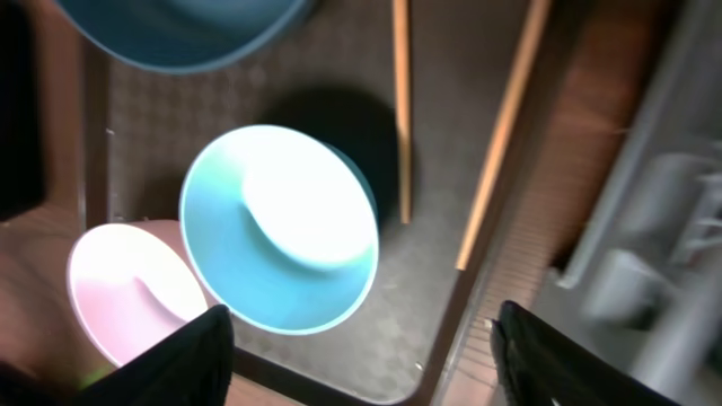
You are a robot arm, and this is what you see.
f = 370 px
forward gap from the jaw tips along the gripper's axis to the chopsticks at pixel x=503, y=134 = 0.121 metres
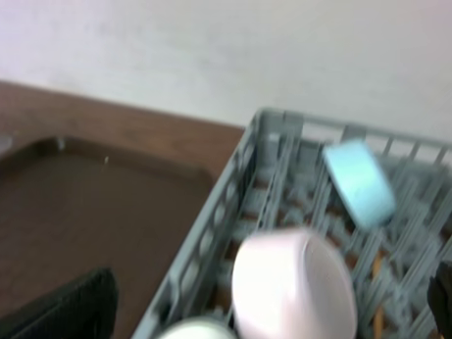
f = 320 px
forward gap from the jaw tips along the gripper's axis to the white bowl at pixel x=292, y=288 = 0.093 metres
